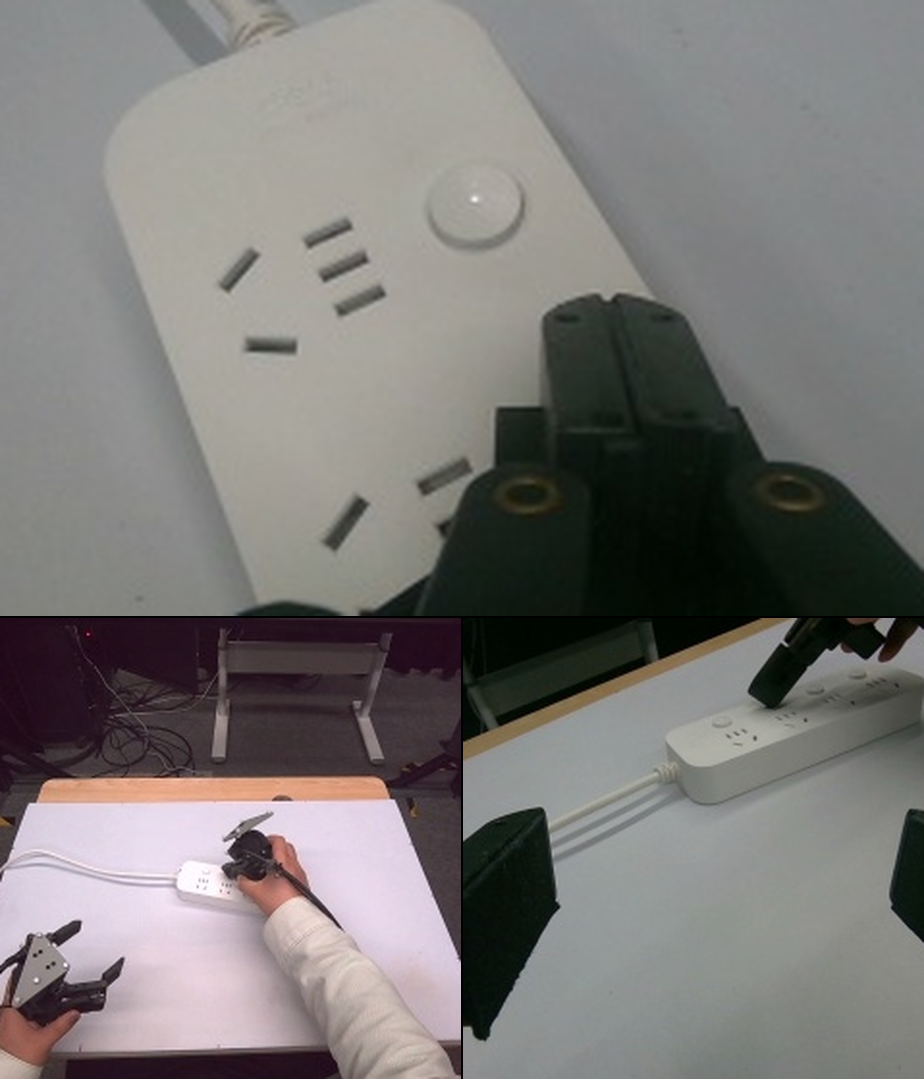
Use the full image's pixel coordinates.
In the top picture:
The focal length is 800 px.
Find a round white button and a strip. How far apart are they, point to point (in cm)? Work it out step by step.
Round white button: pixel (474, 207), depth ≈ 12.2 cm
Strip: pixel (331, 331), depth ≈ 11.6 cm
Gap in the image plane ≈ 2.8 cm
Depth gap = 12.2 - 11.6 = 0.6 cm
Straight-line distance = √(gap in the image plane² + depth gap²) = √(2.8² + 0.6²) = 2.9 cm
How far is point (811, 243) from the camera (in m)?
0.156
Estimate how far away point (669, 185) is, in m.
0.161
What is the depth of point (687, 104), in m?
0.169
